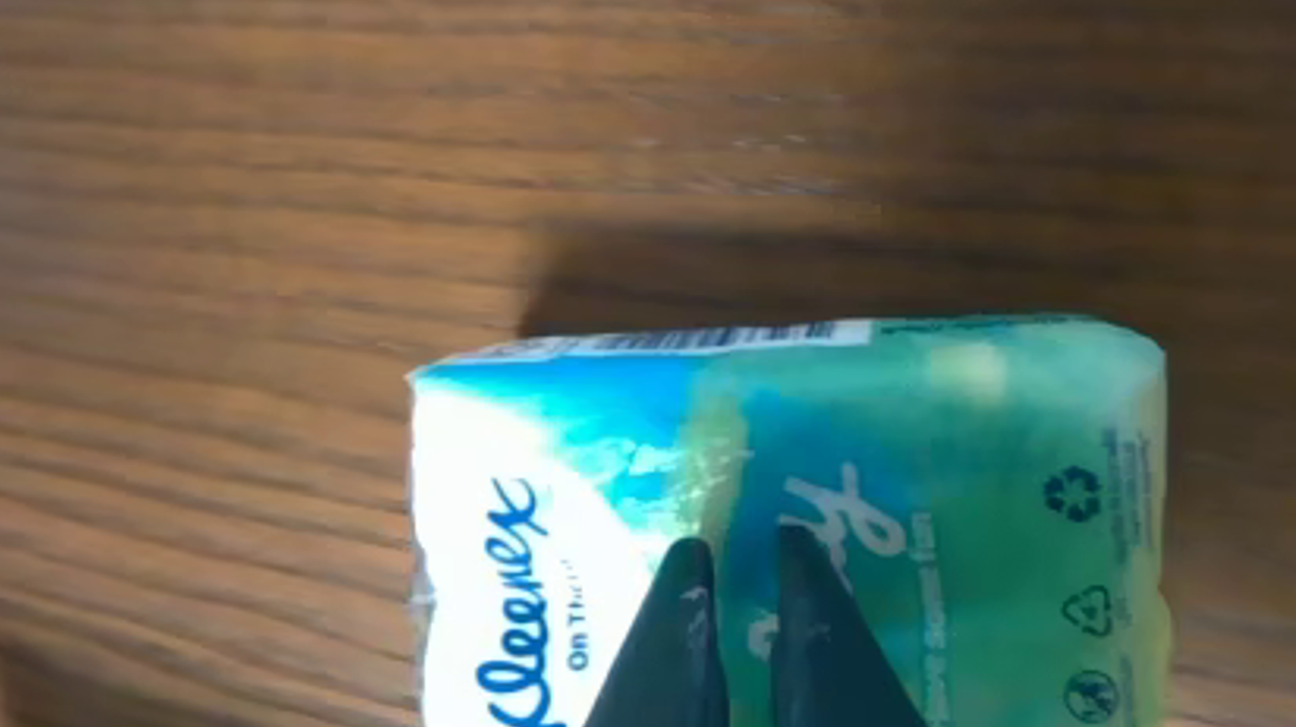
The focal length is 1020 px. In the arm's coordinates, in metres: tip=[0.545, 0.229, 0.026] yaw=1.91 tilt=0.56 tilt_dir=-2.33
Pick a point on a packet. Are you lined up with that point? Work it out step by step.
Packet: at (951, 442)
Where the gripper would land: (785, 560)
Offset right in the image ≈ 0.021 m
Offset up in the image ≈ 0.018 m
Image right, in the arm's axes = (cos(yaw), sin(yaw)) = (cos(1.91), sin(1.91)) = (-0.333, 0.943)
Image up, in the arm's axes = (-sin(yaw), cos(yaw)) = (-0.943, -0.333)
Move = offset right × image right + offset up × image up = 0.021 × (-0.333, 0.943) + 0.018 × (-0.943, -0.333) = (-0.024, 0.014) m
New position = tip + move = (0.545, 0.229) + (-0.024, 0.014) = (0.521, 0.243) m
Distance to move = √((-0.024)² + 0.014²) = 0.028 m
Lined up (within 0.02 m)? 0.028 ≥ 0.02, so no
